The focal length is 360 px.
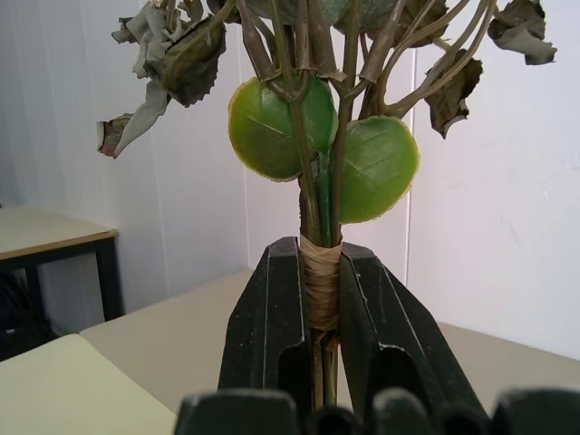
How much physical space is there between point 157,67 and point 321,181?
0.200 feet

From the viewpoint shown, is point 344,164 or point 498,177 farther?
point 498,177

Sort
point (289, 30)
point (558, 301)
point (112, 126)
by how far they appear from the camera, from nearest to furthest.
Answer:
1. point (289, 30)
2. point (112, 126)
3. point (558, 301)

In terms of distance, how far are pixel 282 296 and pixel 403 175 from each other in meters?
0.043

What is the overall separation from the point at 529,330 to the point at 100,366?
0.633 m

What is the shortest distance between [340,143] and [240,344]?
4.9 centimetres

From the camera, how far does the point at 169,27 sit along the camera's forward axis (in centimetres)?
10.2

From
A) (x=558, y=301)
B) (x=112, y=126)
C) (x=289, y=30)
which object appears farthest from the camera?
(x=558, y=301)

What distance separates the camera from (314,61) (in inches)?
3.14

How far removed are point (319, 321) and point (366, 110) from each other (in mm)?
54

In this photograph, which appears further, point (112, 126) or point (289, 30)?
point (112, 126)

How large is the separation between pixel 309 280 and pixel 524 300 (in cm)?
59.0

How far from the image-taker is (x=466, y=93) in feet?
0.340

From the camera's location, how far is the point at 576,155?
18.54 inches

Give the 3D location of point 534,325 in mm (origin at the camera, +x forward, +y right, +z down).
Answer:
(538, 379, 165)

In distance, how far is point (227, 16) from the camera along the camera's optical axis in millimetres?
96

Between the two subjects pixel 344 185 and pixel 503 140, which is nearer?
pixel 344 185

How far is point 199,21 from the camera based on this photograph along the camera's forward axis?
9.9 centimetres

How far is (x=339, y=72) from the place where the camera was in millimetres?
82

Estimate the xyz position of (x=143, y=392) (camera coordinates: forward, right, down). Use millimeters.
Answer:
(441, -176, 219)

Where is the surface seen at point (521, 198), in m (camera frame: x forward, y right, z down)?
(0.520, 0.347, -0.027)

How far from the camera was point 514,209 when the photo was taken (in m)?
0.528

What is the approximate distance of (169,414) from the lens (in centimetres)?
40.7
